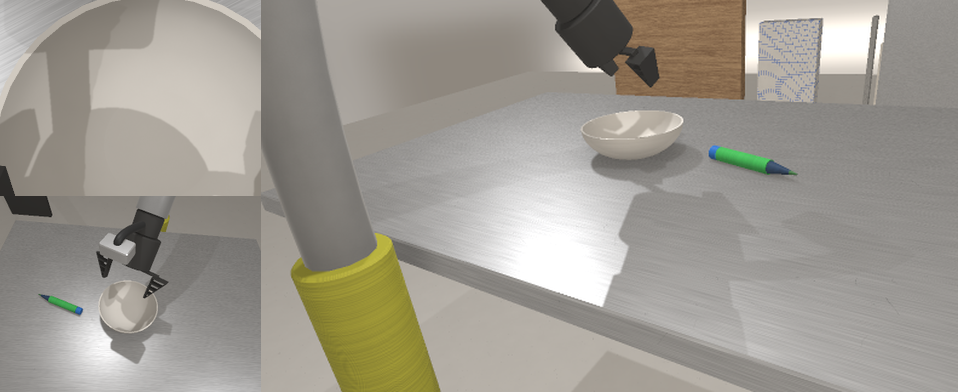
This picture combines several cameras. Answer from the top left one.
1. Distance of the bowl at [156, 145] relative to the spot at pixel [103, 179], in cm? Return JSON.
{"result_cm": 3.4}
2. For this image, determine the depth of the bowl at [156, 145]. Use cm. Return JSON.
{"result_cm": 23.5}
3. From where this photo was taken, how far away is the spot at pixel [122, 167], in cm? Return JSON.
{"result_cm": 23.8}
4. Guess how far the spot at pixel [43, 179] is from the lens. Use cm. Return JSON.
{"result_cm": 22.9}
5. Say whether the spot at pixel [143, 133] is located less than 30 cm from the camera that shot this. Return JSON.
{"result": true}
